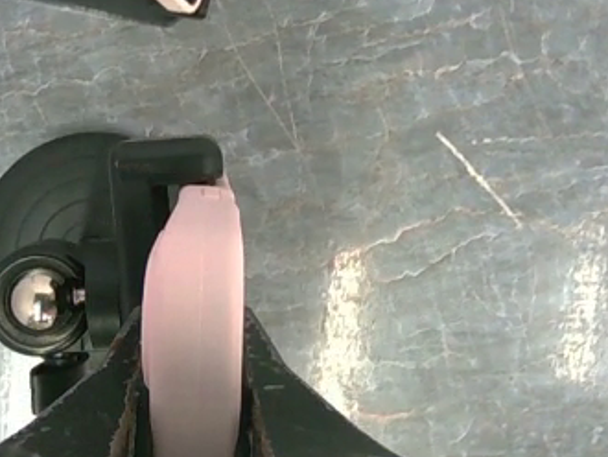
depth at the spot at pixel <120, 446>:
78 millimeters
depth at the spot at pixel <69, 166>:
324 millimeters
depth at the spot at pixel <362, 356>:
391 millimeters
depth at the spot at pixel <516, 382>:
415 millimeters
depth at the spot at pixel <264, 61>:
364 millimeters
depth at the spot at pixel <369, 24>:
376 millimeters
